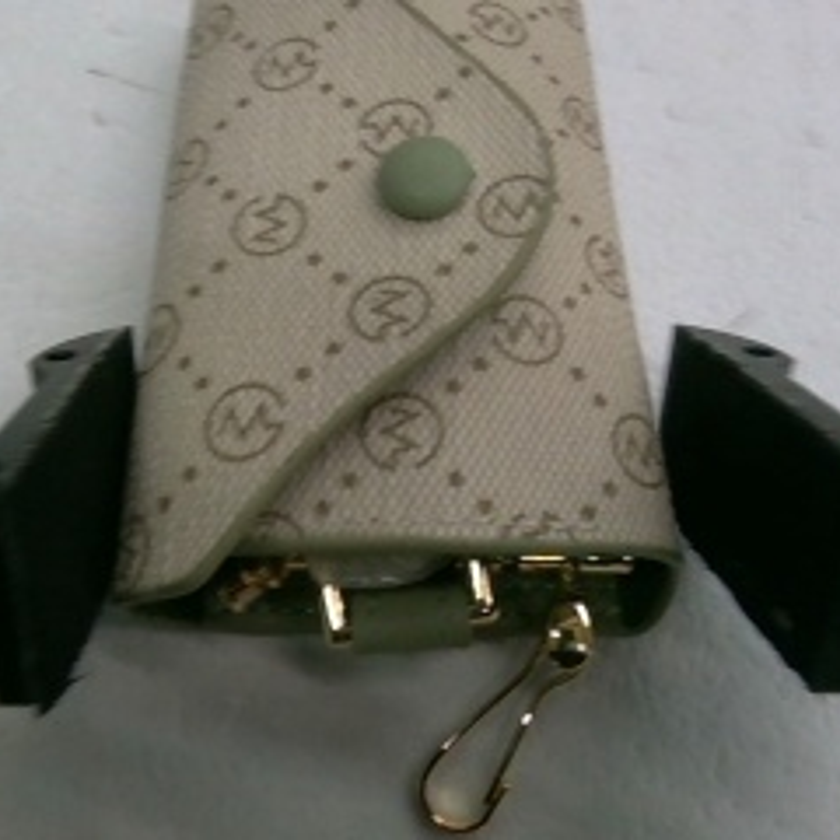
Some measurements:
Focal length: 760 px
- Which of the beige patterned key pouch or the round green-grey snap survives longer if the picture is cropped downward from its top?
- The beige patterned key pouch
- Which has less clearance from the photo's bottom edge, the beige patterned key pouch or the round green-grey snap?
- The beige patterned key pouch
